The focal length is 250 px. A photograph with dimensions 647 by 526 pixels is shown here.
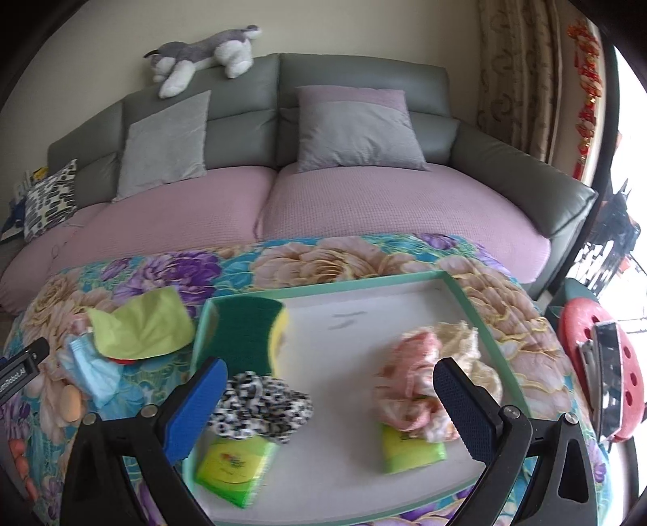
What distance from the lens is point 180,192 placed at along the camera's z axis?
58.7 centimetres

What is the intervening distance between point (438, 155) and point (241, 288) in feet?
3.159

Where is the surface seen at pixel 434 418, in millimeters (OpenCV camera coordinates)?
(73, 91, 142)

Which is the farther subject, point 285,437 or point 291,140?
point 291,140

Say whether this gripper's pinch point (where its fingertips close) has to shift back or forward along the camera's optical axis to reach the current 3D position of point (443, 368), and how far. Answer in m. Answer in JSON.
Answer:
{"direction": "back", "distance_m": 0.036}

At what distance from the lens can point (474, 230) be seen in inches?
18.58

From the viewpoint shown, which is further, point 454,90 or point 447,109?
point 454,90

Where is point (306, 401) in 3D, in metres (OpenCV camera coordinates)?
(-0.017, 0.091, 0.179)

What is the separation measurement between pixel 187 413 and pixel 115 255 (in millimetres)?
538

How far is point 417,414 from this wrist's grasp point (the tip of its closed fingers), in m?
0.080

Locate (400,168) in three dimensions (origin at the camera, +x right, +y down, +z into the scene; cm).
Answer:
(22.5, -36.3, 68.7)

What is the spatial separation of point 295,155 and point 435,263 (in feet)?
2.384

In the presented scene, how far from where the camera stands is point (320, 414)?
0.647 ft

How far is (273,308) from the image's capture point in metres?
0.249

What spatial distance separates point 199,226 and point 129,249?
6.80 inches

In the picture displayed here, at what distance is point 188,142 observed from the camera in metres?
0.657

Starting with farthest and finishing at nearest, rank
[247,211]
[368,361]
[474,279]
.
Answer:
1. [247,211]
2. [474,279]
3. [368,361]

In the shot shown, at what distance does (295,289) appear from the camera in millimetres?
273

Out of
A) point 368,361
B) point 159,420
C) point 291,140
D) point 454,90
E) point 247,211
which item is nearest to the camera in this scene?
point 159,420

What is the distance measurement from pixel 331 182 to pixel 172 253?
0.407 metres

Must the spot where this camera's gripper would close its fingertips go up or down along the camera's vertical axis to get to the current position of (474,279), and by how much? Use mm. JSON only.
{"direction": "up", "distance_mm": 45}

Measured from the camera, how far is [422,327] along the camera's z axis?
26.0cm

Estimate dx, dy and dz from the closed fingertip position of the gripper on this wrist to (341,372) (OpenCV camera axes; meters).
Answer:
(0.012, 0.046, 0.098)

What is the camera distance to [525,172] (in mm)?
567

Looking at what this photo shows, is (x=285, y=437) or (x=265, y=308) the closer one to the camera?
(x=285, y=437)

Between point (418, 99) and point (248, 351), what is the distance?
114.6 cm

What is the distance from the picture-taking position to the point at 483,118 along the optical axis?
3.373ft
